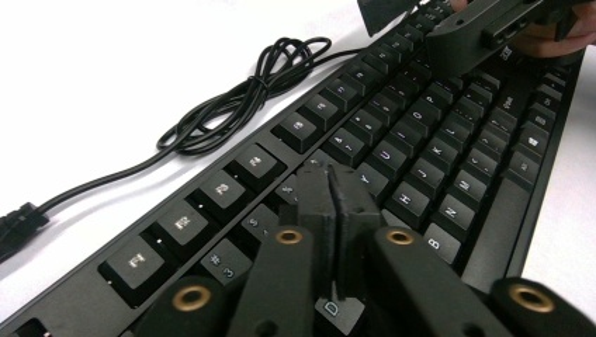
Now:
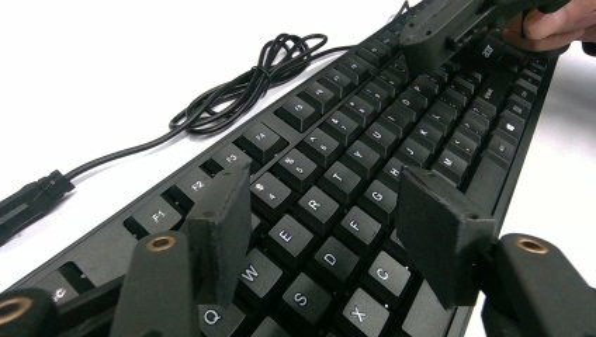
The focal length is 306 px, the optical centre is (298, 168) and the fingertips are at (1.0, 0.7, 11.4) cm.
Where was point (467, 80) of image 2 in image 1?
[484, 88]
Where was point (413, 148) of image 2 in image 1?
[426, 169]
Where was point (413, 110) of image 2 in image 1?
[425, 124]
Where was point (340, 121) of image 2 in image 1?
[345, 140]
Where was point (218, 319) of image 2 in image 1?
out of view
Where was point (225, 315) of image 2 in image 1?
out of view
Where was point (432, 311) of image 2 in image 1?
out of view
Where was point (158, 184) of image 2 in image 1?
[139, 220]
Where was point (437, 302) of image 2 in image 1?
out of view
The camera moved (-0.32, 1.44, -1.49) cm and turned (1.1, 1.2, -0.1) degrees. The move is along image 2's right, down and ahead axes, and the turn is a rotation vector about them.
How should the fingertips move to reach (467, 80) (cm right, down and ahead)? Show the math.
In image 1: (484, 88)
Lens distortion: small
Without the rotation = (484, 88) rotated by (-1.1, -1.2, 0.1) degrees = (475, 96)
Parallax in y = 96 - 80 = 16 px
Pixels from centre = 96 - 168 = -72 px
Depth = (focal length × move down - pixels from centre × move ahead) / parallax = (306 × 1.44 - (-72) × (-1.49)) / 16 = (440.64 - 107.28) / 16 = 333.36 / 16 = 20.8 cm
Right of the camera ≈ 11.6 cm
Down from the camera ≈ -6.1 cm
From the fingertips = (right, down, depth) - fingertips = (11.6, -6.1, 20.8) - (1.0, 0.7, 11.4) = (10.6, -6.8, 9.4) cm
Between the fingers? no
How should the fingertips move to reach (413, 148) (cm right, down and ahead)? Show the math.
In image 1: (426, 169)
Lens distortion: small
Without the rotation = (426, 169) rotated by (-1.1, -1.2, 0.1) degrees = (419, 175)
Parallax in y = 175 - 148 = 27 px
Pixels from centre = 175 - 168 = 7 px
Depth = (focal length × move down - pixels from centre × move ahead) / parallax = (306 × 1.44 - 7 × (-1.49)) / 27 = (440.64 - (-10.43)) / 27 = 451.07 / 27 = 16.7 cm
Right of the camera = (x - centre x) × depth / focal length = (413 - 298) × 16.7 / 306 = 6.3 cm
Down from the camera = (y - centre y) × depth / focal length = (148 - 168) × 16.7 / 306 = -1.1 cm
From the fingertips = (right, down, depth) - fingertips = (6.3, -1.1, 16.7) - (1.0, 0.7, 11.4) = (5.3, -1.8, 5.3) cm
Between the fingers? no
